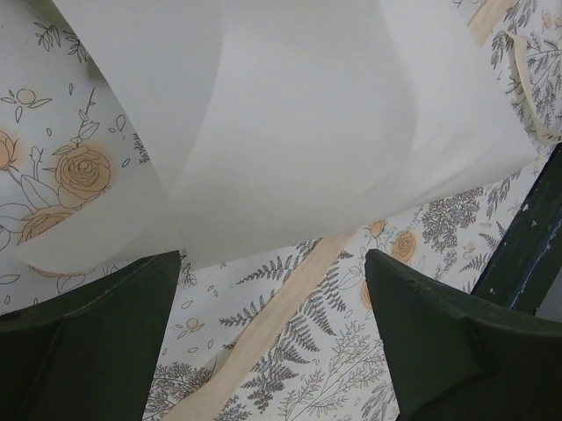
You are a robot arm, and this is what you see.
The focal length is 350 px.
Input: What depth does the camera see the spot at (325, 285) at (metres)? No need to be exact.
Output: 0.27 metres
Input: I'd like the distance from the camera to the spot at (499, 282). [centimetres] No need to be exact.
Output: 37 centimetres
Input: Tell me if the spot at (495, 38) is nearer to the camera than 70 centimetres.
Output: Yes
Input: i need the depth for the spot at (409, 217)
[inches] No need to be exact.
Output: 12 inches
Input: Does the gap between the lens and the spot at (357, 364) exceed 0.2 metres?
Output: Yes
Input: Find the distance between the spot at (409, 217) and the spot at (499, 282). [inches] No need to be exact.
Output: 7 inches
